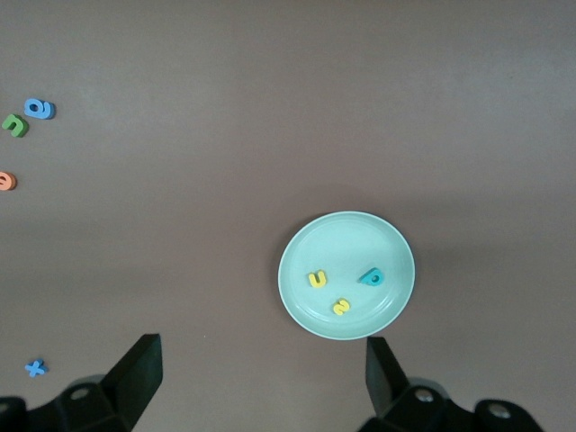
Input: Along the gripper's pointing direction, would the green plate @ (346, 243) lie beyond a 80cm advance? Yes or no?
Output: No
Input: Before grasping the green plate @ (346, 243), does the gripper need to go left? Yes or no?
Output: No
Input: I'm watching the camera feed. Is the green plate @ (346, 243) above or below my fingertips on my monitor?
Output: Above
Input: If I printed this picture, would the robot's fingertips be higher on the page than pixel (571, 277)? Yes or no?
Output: No
